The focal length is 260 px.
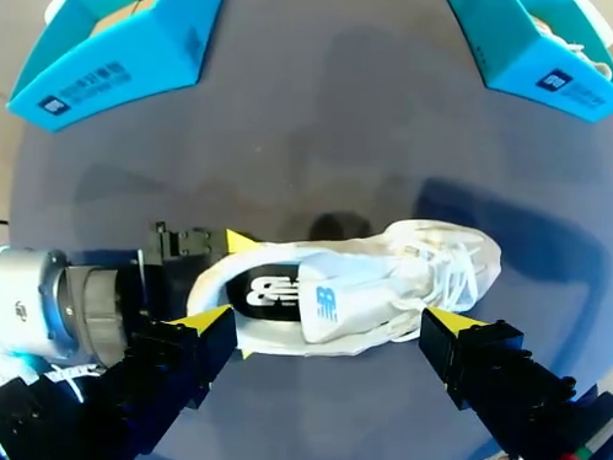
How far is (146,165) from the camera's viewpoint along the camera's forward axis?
0.912ft

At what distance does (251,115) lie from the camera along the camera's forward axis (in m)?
0.276

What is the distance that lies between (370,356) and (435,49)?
419 mm

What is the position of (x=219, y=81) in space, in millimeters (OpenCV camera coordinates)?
(-116, -187, 280)

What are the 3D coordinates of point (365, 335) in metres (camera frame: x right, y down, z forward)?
(0.040, 0.074, 0.167)

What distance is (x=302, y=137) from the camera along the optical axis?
273 millimetres

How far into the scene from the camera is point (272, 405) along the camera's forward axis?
10.24 inches

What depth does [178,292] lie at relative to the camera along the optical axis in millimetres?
270

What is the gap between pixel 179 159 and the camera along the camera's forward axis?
0.276m

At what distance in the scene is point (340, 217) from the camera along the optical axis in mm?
268

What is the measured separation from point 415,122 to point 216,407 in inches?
17.12

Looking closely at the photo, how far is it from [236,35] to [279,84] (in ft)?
0.403

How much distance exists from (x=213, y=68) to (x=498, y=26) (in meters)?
0.398

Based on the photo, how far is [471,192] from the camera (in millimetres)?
264

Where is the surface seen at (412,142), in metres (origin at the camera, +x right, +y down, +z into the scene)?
(0.121, -0.101, 0.269)

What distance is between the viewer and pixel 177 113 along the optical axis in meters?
0.280

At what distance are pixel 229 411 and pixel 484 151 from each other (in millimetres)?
468

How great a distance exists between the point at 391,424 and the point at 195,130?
44.4cm
